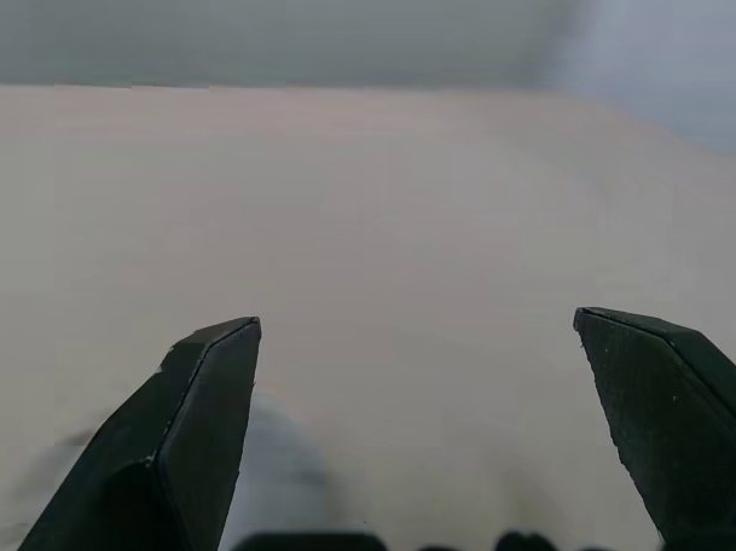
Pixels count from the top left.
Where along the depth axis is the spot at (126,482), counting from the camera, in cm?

Estimated at 5.7cm.

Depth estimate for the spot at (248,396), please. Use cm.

Looks like 9.5cm.

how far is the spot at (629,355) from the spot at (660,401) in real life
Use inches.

0.4in or so.

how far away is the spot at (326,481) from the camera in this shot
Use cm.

18.0cm, roughly.

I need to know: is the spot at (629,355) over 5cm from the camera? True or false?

true

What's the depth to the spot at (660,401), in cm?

The spot at (660,401) sits about 7.5cm away.

